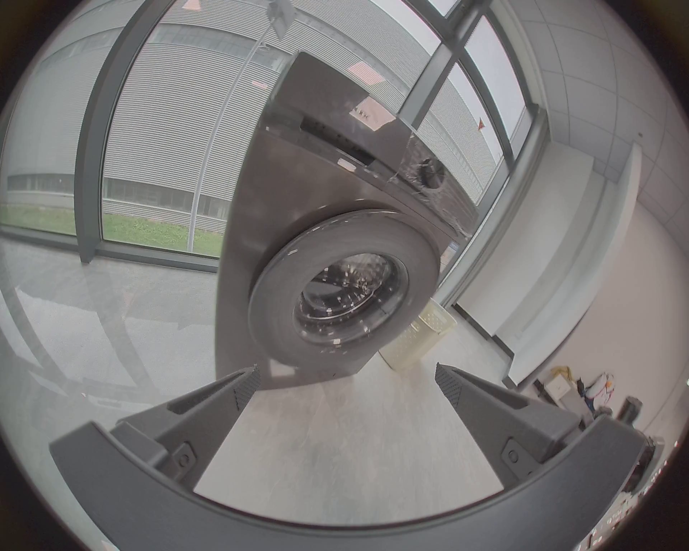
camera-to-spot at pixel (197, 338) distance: 59.7 centimeters
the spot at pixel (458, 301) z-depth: 243.8 centimeters
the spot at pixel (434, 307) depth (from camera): 112.9 centimeters
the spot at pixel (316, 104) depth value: 17.9 centimeters
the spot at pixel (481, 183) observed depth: 160.8 centimeters
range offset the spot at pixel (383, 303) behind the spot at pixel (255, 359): 10.8 centimeters
